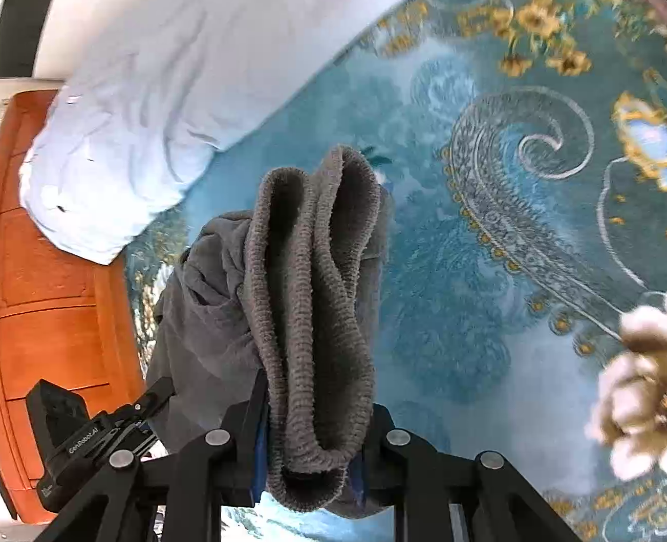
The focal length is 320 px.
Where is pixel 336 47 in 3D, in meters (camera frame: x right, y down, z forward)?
(0.011, -0.281, 0.321)

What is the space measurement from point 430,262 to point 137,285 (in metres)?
0.81

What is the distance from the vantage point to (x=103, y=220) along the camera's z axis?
2.138 ft

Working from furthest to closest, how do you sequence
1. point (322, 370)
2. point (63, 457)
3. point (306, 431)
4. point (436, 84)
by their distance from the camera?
1. point (436, 84)
2. point (63, 457)
3. point (322, 370)
4. point (306, 431)

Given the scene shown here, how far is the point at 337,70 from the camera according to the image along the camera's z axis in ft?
1.09

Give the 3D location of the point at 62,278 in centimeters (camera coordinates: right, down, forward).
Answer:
(-82.2, 0.3, 69.4)

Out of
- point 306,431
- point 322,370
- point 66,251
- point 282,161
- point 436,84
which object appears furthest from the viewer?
point 66,251

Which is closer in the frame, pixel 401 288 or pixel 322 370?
pixel 322 370

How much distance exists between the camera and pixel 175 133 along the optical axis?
1.536 feet

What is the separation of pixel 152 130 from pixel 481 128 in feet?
1.86

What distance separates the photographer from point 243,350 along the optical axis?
14.3cm

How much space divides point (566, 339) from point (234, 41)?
56.1 centimetres

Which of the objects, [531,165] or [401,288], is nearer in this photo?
[531,165]

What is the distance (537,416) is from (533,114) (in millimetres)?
245

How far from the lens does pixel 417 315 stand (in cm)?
27.7

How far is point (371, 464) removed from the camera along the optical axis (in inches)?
2.82

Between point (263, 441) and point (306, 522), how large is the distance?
1.581ft

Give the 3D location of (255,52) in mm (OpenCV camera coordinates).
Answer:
(-101, -314, 358)

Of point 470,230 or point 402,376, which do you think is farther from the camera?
point 402,376

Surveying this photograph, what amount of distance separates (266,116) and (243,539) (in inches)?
34.37

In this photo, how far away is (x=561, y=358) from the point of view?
0.617ft

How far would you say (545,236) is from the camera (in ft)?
0.67

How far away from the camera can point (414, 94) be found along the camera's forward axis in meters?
0.27
